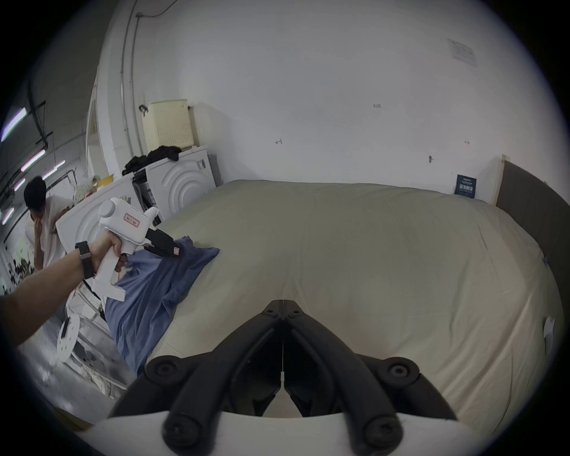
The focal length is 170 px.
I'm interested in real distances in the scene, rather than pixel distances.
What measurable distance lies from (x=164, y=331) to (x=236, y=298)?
0.648 ft

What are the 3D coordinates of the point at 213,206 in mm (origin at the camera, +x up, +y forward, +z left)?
(117, 854, 388)

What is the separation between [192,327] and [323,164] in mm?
1052

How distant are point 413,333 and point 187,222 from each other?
0.911m

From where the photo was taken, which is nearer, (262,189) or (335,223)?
(335,223)

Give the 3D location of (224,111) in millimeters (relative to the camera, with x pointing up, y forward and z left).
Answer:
(922, 1070, 475)

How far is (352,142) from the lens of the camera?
863 mm

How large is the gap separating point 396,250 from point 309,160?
2.722ft

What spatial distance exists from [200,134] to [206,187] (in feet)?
1.836

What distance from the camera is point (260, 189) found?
985 mm

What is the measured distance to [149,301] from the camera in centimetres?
31.0

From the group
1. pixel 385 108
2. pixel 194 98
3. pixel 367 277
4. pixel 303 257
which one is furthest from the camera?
pixel 194 98

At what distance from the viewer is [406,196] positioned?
0.671 meters

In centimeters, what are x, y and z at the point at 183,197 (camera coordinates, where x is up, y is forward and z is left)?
(21.9, 104.8, 72.4)

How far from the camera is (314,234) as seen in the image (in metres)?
0.520

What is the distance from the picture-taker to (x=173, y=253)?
13.72 inches

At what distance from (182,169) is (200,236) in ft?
2.359

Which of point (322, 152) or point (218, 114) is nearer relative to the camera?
point (322, 152)

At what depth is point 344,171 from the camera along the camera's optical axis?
973mm

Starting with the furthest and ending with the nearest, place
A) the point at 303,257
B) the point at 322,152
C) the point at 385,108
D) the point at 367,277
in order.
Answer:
1. the point at 322,152
2. the point at 385,108
3. the point at 303,257
4. the point at 367,277

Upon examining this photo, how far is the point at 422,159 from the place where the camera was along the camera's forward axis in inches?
28.20

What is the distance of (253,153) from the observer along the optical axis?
3.857 feet

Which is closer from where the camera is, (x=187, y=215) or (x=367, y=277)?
(x=367, y=277)
